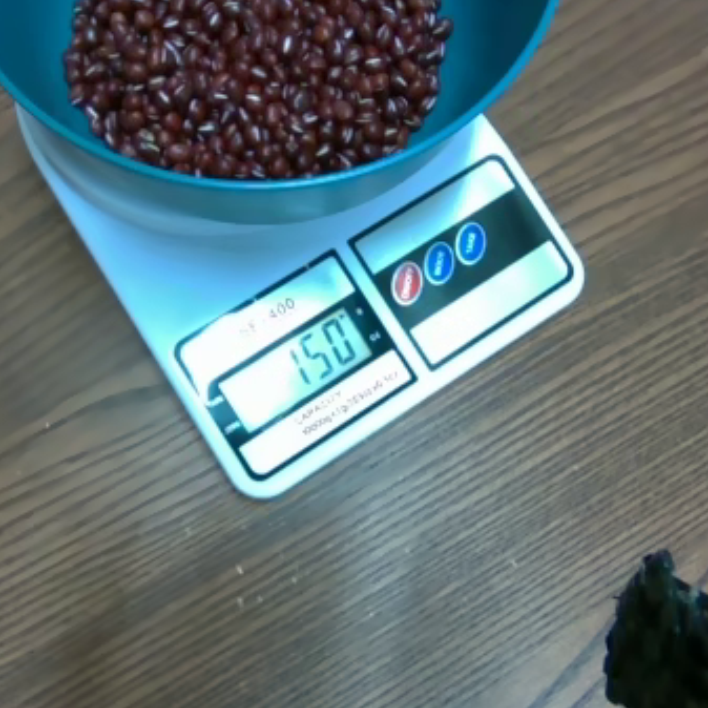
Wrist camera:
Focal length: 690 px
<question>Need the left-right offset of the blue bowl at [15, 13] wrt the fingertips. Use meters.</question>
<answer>0.085 m to the left</answer>
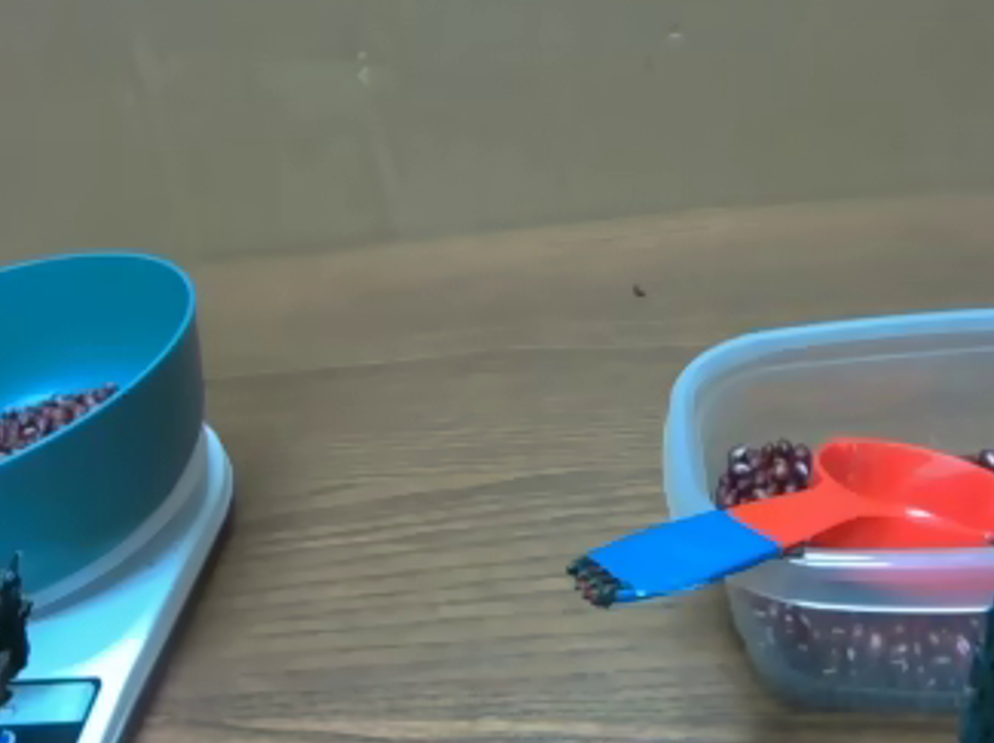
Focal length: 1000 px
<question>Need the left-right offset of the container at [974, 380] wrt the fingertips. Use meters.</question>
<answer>0.158 m to the right</answer>
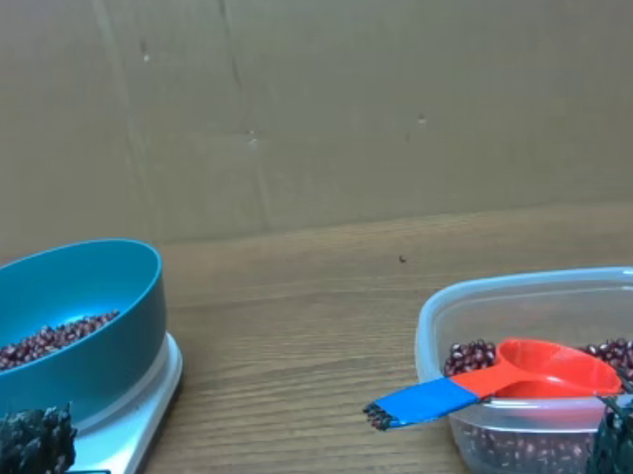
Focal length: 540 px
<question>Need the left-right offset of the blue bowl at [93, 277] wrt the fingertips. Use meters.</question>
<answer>0.193 m to the left</answer>
